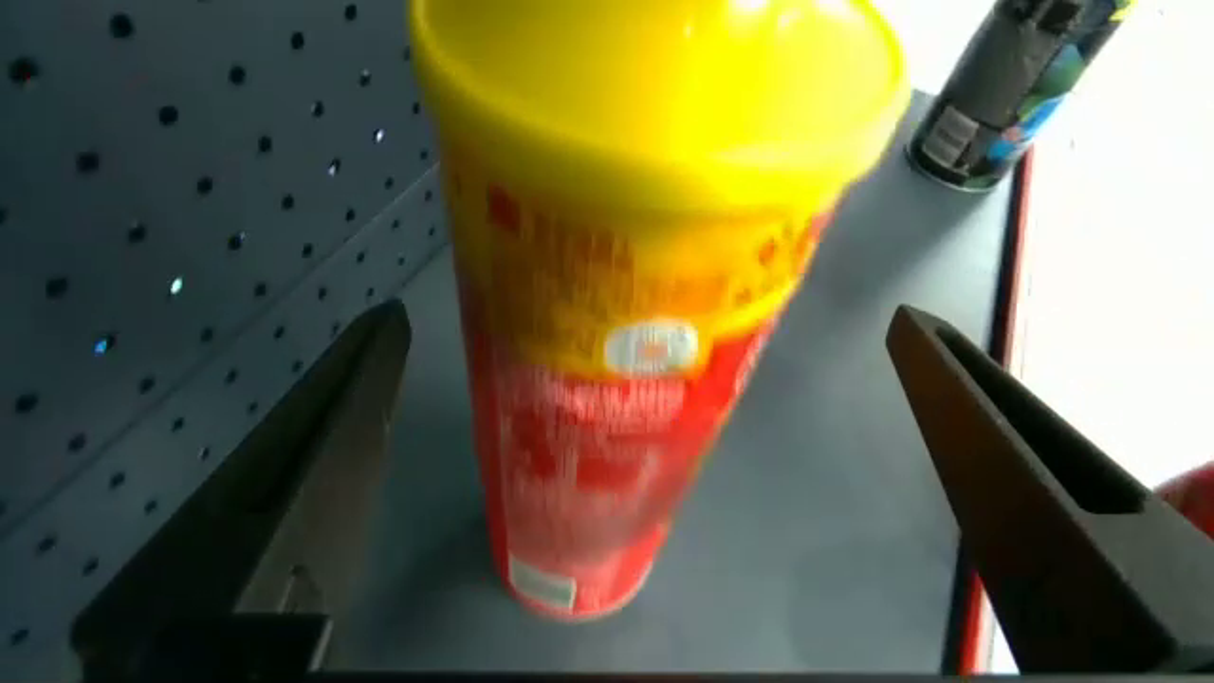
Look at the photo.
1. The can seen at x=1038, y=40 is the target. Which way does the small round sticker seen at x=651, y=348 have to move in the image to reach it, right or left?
right
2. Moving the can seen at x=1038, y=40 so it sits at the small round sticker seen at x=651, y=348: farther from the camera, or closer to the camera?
closer
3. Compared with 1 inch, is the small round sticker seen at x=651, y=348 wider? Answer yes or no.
no
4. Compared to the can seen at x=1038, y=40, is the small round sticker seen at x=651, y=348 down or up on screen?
down
